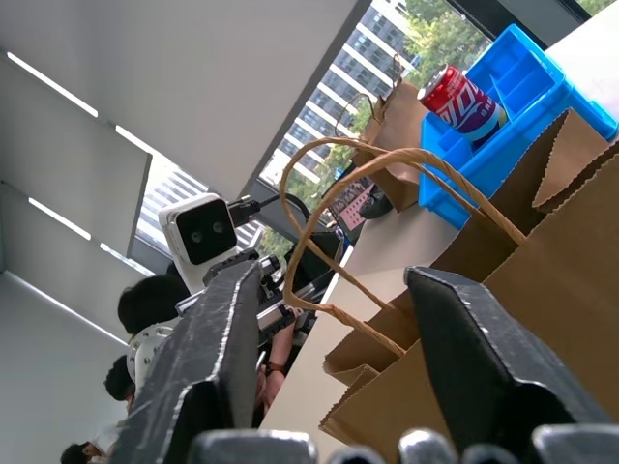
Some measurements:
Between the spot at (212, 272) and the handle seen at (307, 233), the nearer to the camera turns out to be the handle seen at (307, 233).
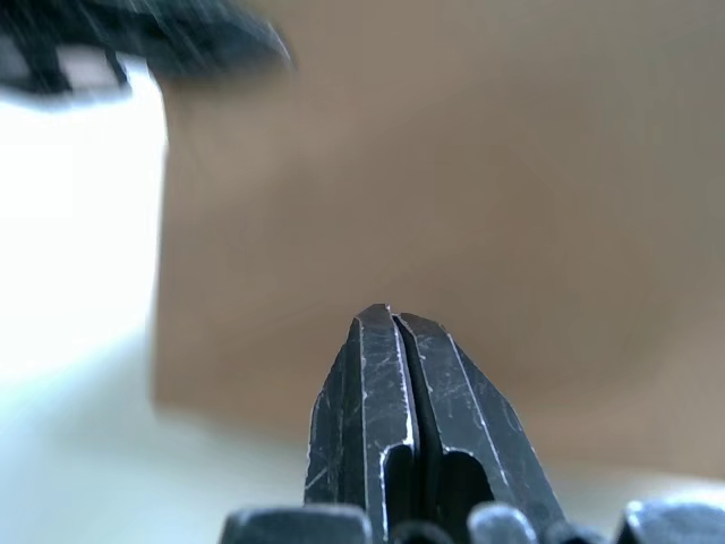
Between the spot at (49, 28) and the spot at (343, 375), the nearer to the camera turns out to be the spot at (343, 375).
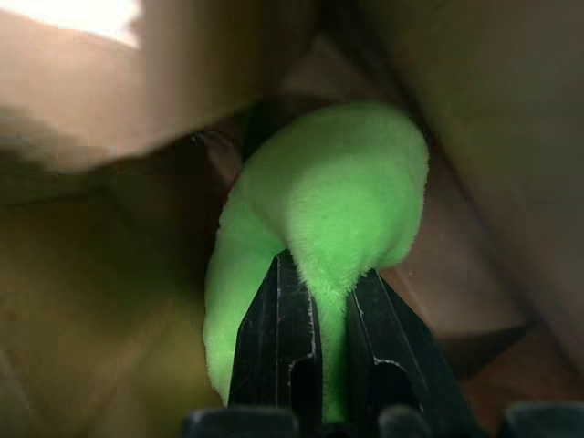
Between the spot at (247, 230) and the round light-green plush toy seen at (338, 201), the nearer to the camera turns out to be the round light-green plush toy seen at (338, 201).
